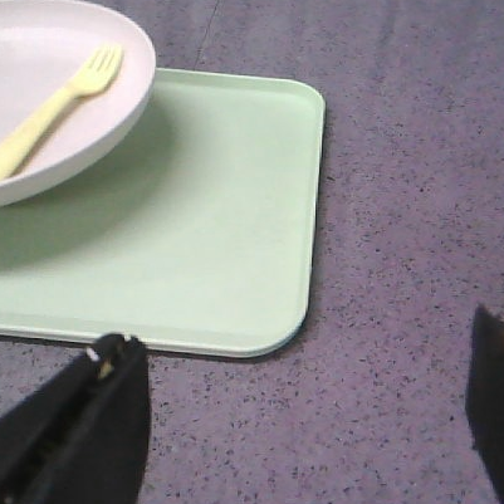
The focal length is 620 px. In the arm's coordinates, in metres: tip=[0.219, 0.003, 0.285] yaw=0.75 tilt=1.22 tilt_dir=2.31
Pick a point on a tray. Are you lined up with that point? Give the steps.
Tray: at (176, 245)
Going straight down, the gripper lands: below the picture
Gap right in the picture ≈ -0.072 m
Gap up in the picture ≈ 0.203 m
Picture right, in the arm's axes = (cos(yaw), sin(yaw)) = (cos(0.75), sin(0.75)) = (0.732, 0.682)
Picture up, in the arm's axes = (-sin(yaw), cos(yaw)) = (-0.682, 0.732)
Move = gap right * picture right + gap up * picture up = -0.072 * (0.732, 0.682) + 0.203 * (-0.682, 0.732) = (-0.191, 0.099) m
Goal = tip + move = (0.219, 0.003) + (-0.191, 0.099) = (0.028, 0.102) m
Distance to move = sqrt((-0.191)^2 + 0.099^2) = 0.215 m
Lined up (within 0.02 m)? 0.215 >= 0.02, so no
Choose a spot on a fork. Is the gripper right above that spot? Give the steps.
Fork: at (92, 78)
Going straight down, the gripper lands: below the picture
Gap right in the picture ≈ -0.145 m
Gap up in the picture ≈ 0.334 m
Picture right, in the arm's axes = (cos(yaw), sin(yaw)) = (cos(0.75), sin(0.75)) = (0.732, 0.682)
Picture up, in the arm's axes = (-sin(yaw), cos(yaw)) = (-0.682, 0.732)
Move = gap right * picture right + gap up * picture up = -0.145 * (0.732, 0.682) + 0.334 * (-0.682, 0.732) = (-0.334, 0.146) m
Goal = tip + move = (0.219, 0.003) + (-0.334, 0.146) = (-0.115, 0.149) m
Distance to move = sqrt((-0.334)^2 + 0.146^2) = 0.365 m
Lined up (within 0.02 m)? 0.365 >= 0.02, so no
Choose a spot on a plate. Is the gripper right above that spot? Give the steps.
Plate: at (37, 40)
Going straight down, the gripper lands: below the picture
Gap right in the picture ≈ -0.196 m
Gap up in the picture ≈ 0.379 m
Picture right, in the arm's axes = (cos(yaw), sin(yaw)) = (cos(0.75), sin(0.75)) = (0.732, 0.682)
Picture up, in the arm's axes = (-sin(yaw), cos(yaw)) = (-0.682, 0.732)
Move = gap right * picture right + gap up * picture up = -0.196 * (0.732, 0.682) + 0.379 * (-0.682, 0.732) = (-0.402, 0.144) m
Goal = tip + move = (0.219, 0.003) + (-0.402, 0.144) = (-0.183, 0.147) m
Distance to move = sqrt((-0.402)^2 + 0.144^2) = 0.427 m
Lined up (within 0.02 m)? 0.427 >= 0.02, so no
